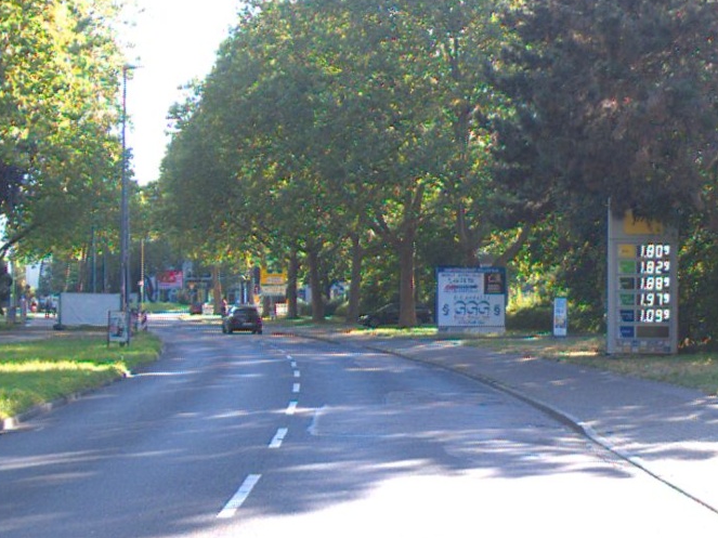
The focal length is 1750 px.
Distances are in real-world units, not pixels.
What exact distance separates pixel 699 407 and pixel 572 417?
2.22 metres

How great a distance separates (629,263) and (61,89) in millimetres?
15401

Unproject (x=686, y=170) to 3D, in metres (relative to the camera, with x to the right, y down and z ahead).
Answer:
(7.71, -2.21, 40.89)

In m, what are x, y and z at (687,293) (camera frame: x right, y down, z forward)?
(8.35, 0.61, 44.11)

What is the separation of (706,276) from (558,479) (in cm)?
2883

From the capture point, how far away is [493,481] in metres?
15.3

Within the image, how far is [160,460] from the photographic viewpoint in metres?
17.5

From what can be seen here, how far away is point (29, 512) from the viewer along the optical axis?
1322cm

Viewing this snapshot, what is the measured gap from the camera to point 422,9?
240 feet

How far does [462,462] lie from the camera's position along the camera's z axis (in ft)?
55.4

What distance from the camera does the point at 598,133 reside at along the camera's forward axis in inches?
1476

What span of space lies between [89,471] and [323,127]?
60.4 m

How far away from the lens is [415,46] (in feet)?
258

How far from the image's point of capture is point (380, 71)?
76970mm

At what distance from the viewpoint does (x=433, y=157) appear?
237 feet

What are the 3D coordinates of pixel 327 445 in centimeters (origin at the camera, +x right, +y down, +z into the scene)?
(-33, 180, 1871)

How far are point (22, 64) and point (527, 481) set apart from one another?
32.8 metres

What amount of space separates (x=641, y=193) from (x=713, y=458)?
25.6 metres
